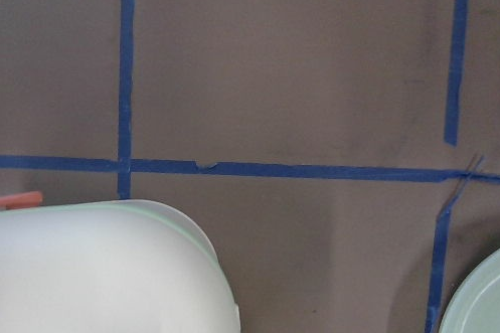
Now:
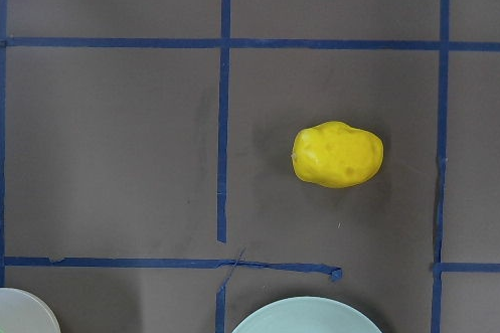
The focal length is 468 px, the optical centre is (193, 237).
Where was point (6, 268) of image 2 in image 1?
[133, 174]
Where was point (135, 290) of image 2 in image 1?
[318, 211]
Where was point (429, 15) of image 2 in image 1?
out of view
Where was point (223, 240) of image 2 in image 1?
[453, 142]
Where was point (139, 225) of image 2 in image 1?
[330, 116]
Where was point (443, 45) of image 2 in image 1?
out of view
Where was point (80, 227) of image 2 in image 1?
[243, 118]
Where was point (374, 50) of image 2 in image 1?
out of view
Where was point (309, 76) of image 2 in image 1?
out of view
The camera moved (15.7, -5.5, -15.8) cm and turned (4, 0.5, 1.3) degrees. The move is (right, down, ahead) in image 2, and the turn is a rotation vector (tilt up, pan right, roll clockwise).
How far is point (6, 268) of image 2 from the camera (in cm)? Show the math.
Same point in image 1: (133, 174)
Lens distortion: small
Corrected for the turn = (133, 174) rotated by (-4, -0.5, -1.3) degrees = (128, 208)
Parallax in x = 128 − 6 = 122 px
Pixels from centre = 128 − 193 = -65 px
Depth = (focal length × move right − pixels from centre × move ahead) / parallax = (468 × 15.7 − (-65) × (-15.8)) / 122 = (7347.6 − 1027) / 122 = 6320.6 / 122 = 51.8 cm
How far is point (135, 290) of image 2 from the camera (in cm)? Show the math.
Same point in image 1: (318, 211)
Lens distortion: small
Corrected for the turn = (318, 211) rotated by (-4, -0.5, -1.3) degrees = (313, 241)
Parallax in x = 313 − 135 = 178 px
Pixels from centre = 313 − 193 = 120 px
Depth = (focal length × move right − pixels from centre × move ahead) / parallax = (468 × 15.7 − 120 × (-15.8)) / 178 = (7347.6 − (-1896)) / 178 = 9243.6 / 178 = 51.9 cm
